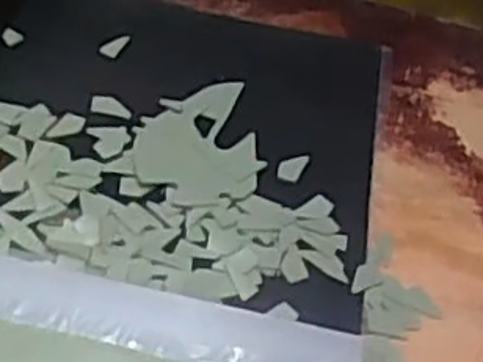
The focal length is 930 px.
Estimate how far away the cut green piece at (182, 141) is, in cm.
63.7
